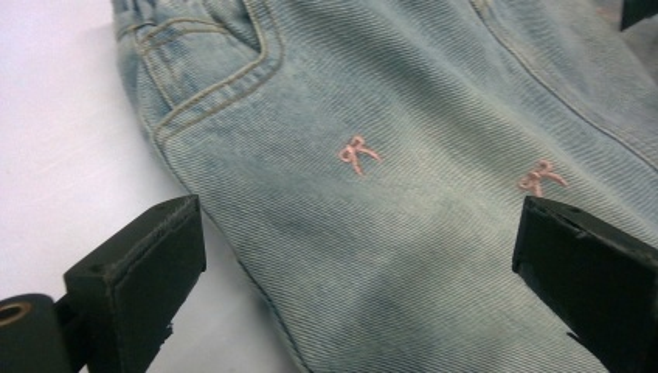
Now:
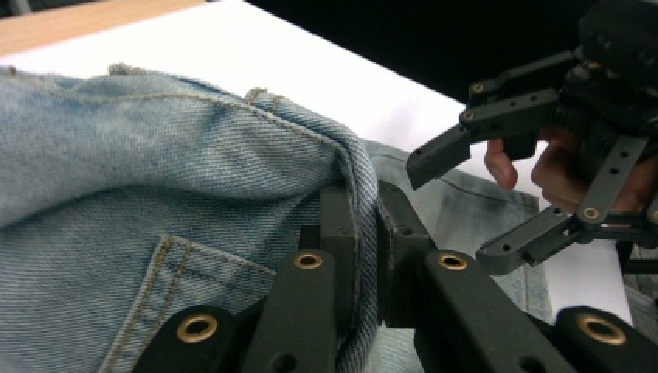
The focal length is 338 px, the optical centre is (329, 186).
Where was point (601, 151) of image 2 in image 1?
out of view
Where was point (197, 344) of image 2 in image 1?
on the gripper
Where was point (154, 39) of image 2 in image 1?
out of view
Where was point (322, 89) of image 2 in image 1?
out of view
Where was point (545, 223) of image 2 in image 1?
moved
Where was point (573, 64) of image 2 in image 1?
out of view
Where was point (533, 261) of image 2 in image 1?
moved
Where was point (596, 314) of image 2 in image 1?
on the gripper
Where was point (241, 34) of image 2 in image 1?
out of view
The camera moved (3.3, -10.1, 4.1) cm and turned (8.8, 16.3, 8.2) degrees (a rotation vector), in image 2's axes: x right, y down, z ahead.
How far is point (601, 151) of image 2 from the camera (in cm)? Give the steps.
In image 1: out of view, so can't triangulate
Depth by eye: about 16.2 cm
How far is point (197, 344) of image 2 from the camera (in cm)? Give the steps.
In image 1: it moves with the camera, so can't triangulate
Depth by eye: about 5.3 cm
